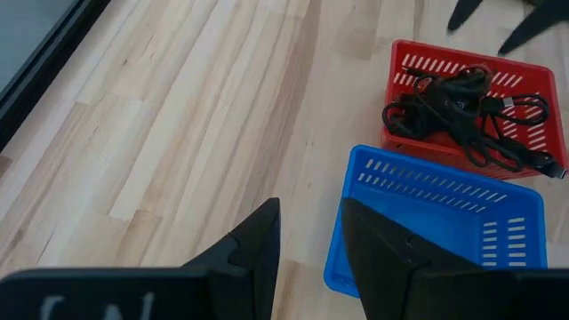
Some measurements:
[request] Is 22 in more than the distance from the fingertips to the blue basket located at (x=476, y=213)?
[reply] yes
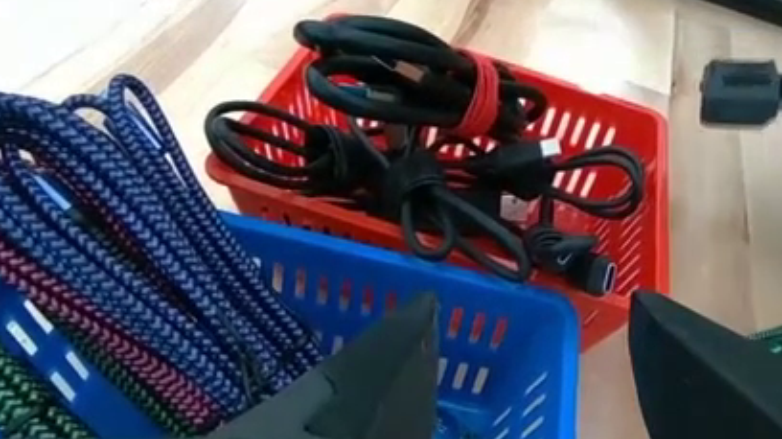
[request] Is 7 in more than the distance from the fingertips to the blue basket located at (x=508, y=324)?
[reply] yes
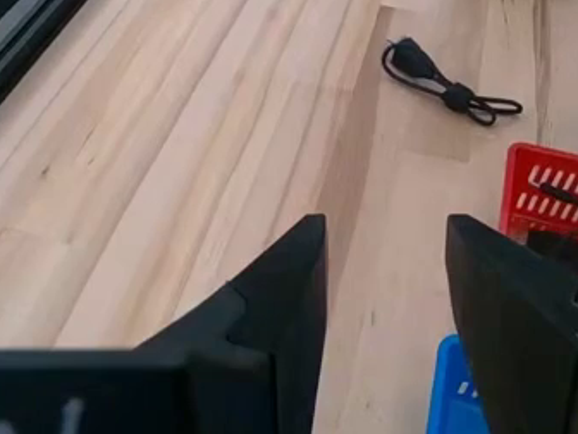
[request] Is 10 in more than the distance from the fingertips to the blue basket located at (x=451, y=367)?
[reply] yes
